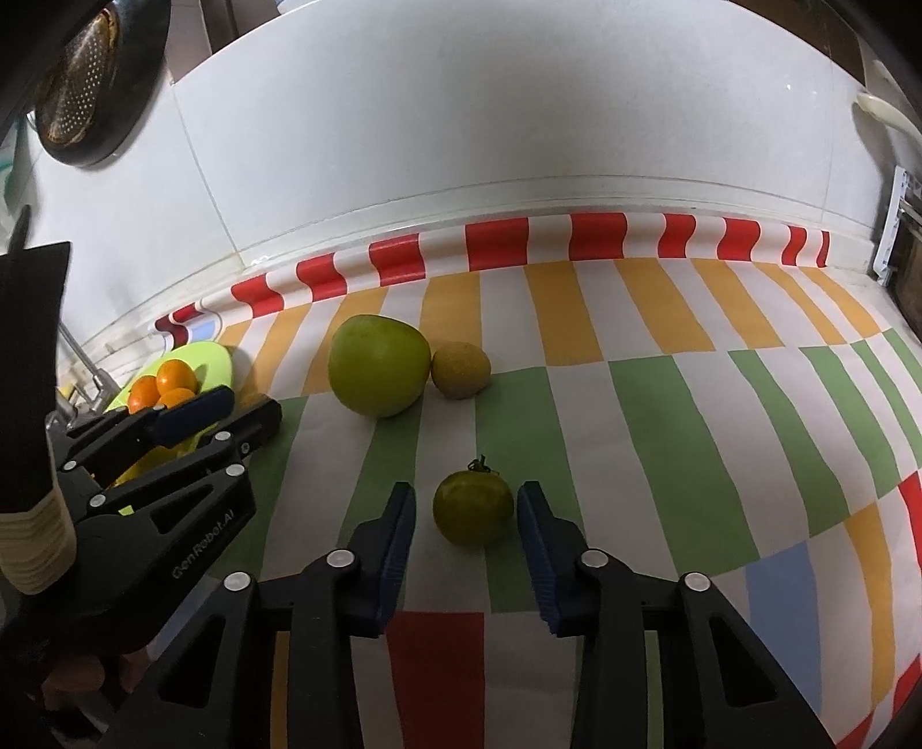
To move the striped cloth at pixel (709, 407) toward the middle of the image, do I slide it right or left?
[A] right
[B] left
[B] left
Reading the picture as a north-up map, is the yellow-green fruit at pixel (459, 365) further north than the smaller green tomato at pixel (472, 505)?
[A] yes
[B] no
[A] yes
